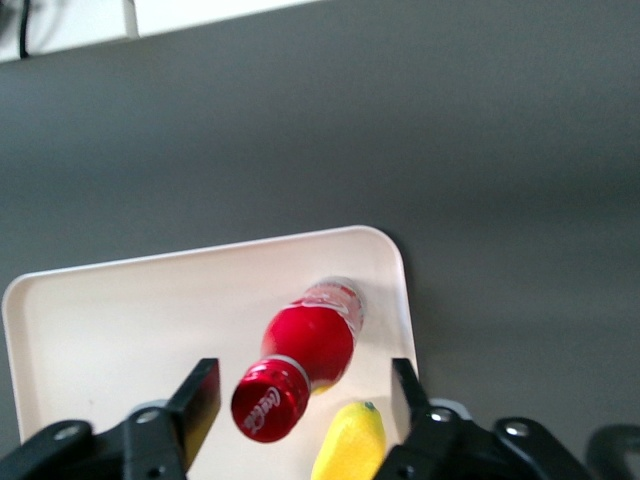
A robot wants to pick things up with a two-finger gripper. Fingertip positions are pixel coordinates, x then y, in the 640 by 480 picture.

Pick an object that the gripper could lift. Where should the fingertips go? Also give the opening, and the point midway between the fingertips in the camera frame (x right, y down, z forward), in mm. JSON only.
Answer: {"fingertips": [[225, 338], [361, 379]], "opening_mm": 63, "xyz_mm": [-14, 52, 169]}

